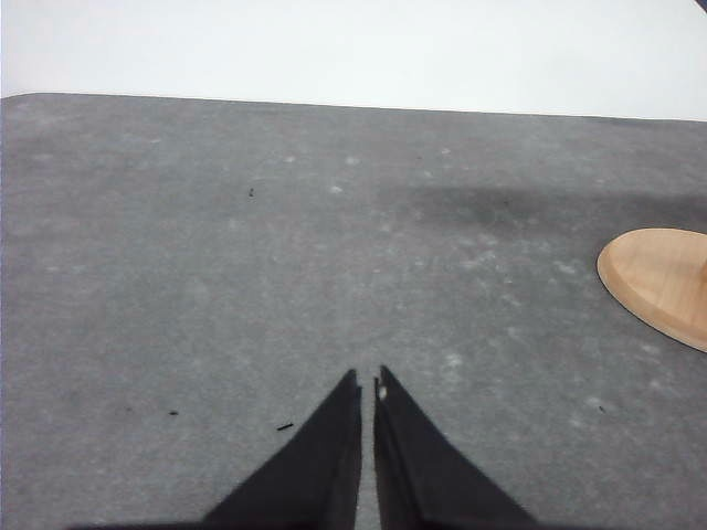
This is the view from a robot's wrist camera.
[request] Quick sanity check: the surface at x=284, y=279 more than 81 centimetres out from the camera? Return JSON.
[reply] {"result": false}
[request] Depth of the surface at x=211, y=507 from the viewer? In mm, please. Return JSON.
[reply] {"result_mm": 209}
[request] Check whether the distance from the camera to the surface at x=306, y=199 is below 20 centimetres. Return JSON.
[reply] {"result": false}
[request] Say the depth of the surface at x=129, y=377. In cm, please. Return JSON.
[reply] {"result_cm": 26.7}
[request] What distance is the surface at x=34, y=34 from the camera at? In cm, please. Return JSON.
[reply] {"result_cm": 62.0}
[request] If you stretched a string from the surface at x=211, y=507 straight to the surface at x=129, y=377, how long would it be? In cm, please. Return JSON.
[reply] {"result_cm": 9.3}
